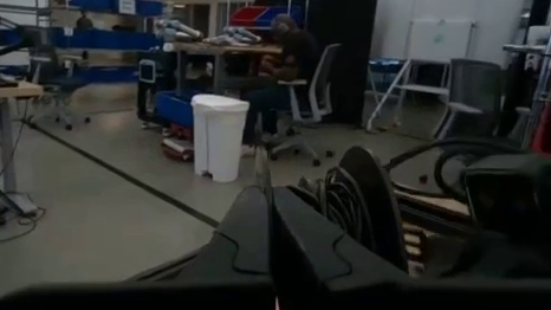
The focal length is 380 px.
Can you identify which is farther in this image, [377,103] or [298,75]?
[377,103]

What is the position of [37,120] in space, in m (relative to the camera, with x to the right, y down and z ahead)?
(-2.829, -0.410, 4.278)

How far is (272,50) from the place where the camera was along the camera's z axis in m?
3.510

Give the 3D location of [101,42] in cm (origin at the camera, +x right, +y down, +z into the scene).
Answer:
(-227.6, -147.3, 474.3)

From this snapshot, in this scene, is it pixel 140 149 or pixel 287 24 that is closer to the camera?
pixel 287 24

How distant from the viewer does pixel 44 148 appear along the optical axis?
133.00 inches

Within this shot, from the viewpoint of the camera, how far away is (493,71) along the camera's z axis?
123.39 inches

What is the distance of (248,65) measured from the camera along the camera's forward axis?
148.36 inches

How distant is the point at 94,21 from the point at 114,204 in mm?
3489

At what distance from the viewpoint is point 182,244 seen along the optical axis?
6.742 ft

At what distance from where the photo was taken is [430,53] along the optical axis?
15.143 ft

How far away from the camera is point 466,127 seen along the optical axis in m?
2.981

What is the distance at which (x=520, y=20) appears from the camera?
394.5 centimetres

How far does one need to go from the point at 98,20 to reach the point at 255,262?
567.9cm

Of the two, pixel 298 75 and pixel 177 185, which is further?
pixel 298 75

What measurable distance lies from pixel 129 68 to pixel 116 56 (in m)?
0.234

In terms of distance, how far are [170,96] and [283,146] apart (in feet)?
3.722
